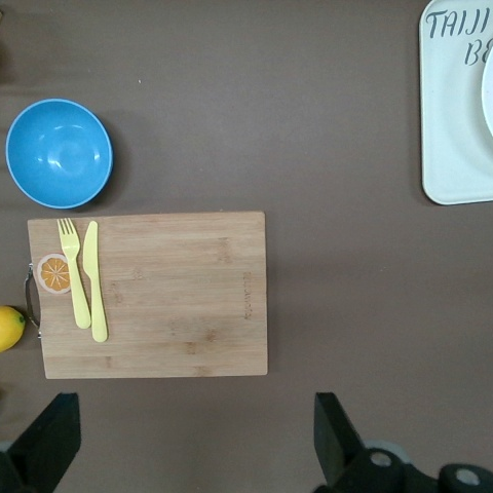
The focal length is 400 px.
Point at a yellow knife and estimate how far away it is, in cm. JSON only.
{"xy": [90, 247], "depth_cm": 55.0}
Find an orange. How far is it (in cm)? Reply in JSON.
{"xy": [51, 276], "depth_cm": 55.6}
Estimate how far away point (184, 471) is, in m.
0.615
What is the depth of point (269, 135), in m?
0.536
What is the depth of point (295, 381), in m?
0.588
